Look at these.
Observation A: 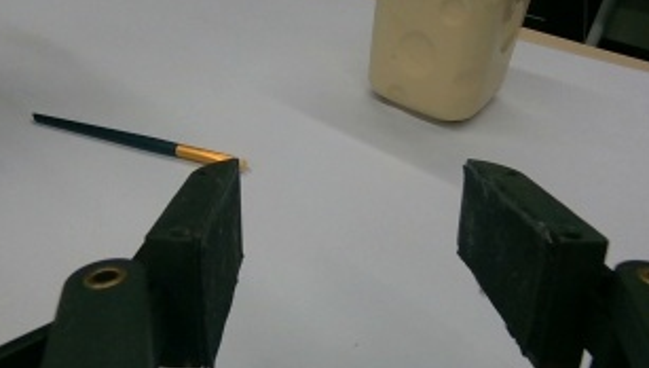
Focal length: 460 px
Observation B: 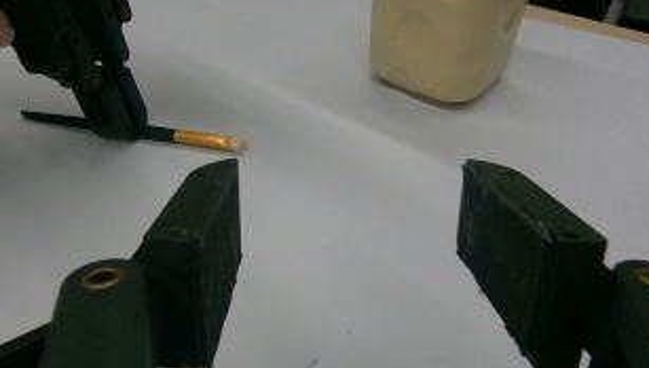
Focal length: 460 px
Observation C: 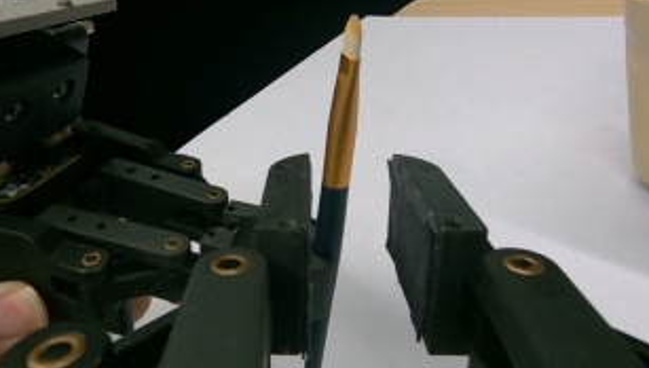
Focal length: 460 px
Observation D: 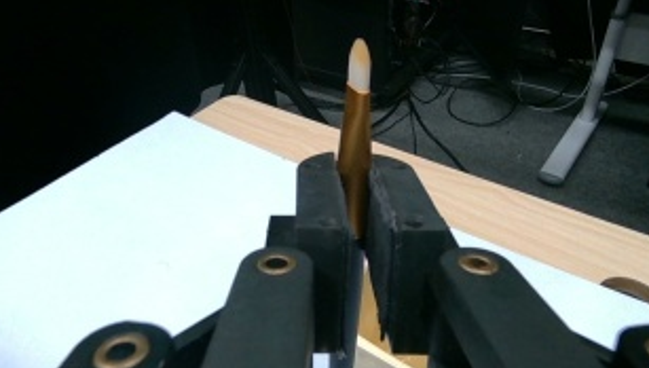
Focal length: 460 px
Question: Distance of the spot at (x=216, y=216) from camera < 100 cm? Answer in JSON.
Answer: {"result": true}

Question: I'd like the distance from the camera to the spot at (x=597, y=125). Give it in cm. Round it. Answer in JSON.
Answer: {"result_cm": 158}

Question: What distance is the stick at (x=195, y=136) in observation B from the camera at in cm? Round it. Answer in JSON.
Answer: {"result_cm": 26}

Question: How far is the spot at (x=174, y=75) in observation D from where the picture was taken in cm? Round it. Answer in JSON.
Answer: {"result_cm": 144}

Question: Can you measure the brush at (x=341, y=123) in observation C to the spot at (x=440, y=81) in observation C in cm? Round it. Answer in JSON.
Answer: {"result_cm": 34}

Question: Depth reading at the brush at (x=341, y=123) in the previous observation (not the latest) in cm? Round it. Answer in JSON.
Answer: {"result_cm": 10}

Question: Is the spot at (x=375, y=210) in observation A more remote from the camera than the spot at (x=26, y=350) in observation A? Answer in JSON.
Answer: {"result": true}

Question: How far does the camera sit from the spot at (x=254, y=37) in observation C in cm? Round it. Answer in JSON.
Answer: {"result_cm": 125}

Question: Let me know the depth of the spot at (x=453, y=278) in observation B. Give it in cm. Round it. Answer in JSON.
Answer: {"result_cm": 20}

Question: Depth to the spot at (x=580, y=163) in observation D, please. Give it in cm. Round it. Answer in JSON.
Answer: {"result_cm": 145}

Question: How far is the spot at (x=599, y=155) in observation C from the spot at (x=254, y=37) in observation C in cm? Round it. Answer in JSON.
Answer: {"result_cm": 111}

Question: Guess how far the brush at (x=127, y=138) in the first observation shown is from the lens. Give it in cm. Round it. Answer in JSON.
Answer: {"result_cm": 27}

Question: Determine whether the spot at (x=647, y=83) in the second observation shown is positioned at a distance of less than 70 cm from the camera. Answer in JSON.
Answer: {"result": true}

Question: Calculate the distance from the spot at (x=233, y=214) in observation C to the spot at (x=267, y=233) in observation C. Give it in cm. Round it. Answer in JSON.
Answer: {"result_cm": 10}

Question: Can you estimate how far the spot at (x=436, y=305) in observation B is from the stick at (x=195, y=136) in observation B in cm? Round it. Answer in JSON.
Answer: {"result_cm": 16}

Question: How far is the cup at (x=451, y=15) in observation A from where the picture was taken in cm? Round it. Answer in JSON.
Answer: {"result_cm": 26}

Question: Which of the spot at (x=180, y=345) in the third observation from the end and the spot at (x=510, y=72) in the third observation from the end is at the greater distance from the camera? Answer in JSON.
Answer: {"result": "spot at (x=510, y=72) in the third observation from the end"}

